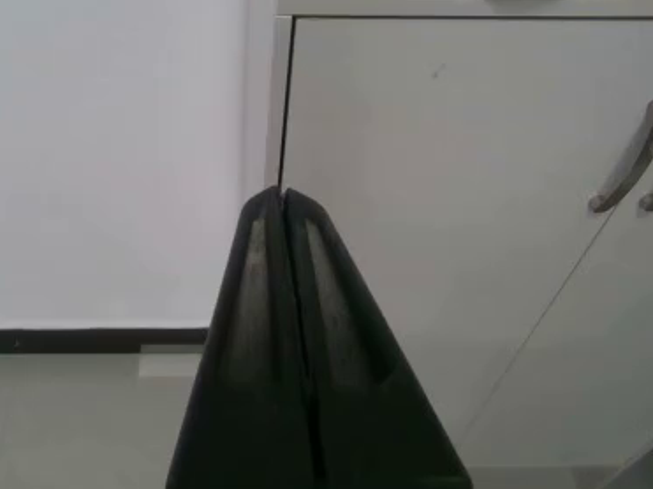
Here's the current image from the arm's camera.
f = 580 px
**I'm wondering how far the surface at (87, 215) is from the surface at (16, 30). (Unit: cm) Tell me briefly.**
Looks like 24 centimeters.

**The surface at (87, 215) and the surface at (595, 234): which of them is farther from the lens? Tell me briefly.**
Looks like the surface at (87, 215).

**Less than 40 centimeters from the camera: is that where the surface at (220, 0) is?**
No.

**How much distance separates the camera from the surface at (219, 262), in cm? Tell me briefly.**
Maybe 75 centimeters.

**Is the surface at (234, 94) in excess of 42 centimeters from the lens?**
Yes.

